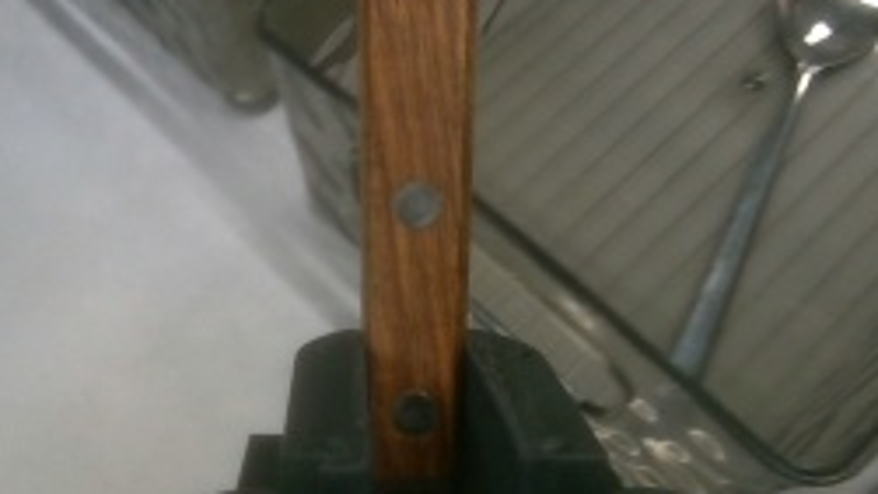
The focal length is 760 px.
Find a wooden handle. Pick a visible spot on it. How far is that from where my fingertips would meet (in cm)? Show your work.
Where the fingertips would meet: at (405, 384), depth ≈ 11.2 cm
Wooden handle: at (411, 15), depth ≈ 8.0 cm
Forward = object depth - fingertip depth = 8.0 - 11.2 = -3.2 cm
Right of the fingertips ≈ -0.2 cm
Down from the fingertips ≈ -4.1 cm
Total distance = sqrt(forward^2 + right^2 + down^2) = sqrt((-3.2)^2 + (-0.2)^2 + (-4.1)^2) = 5.2 cm
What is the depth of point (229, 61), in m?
0.23
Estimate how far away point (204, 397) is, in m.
0.22
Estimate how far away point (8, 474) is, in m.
0.22
